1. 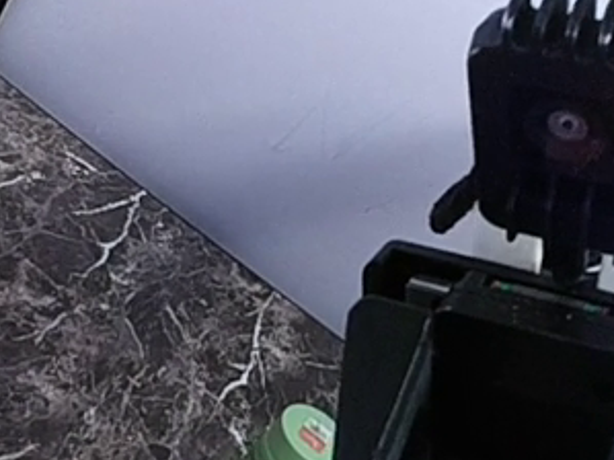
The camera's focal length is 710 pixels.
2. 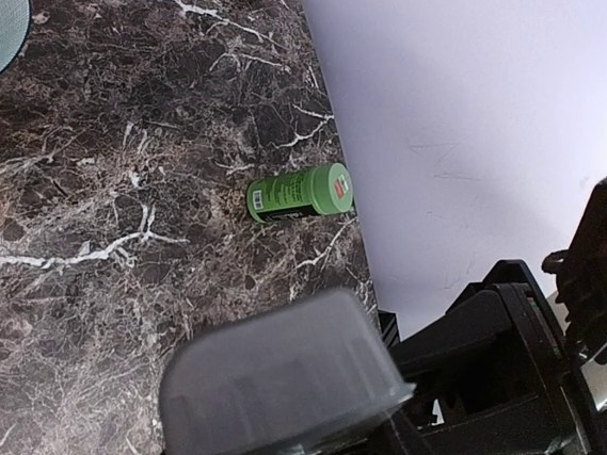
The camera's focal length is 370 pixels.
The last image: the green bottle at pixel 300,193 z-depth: 14.1 inches.
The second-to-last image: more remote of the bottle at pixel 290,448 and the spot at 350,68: The spot at 350,68.
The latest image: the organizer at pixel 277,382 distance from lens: 2.0 inches.
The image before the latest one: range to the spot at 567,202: 5.2 inches.
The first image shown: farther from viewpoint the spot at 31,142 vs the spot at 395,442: The spot at 31,142.
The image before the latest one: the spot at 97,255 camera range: 23.8 inches.
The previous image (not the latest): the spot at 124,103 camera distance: 31.3 inches.
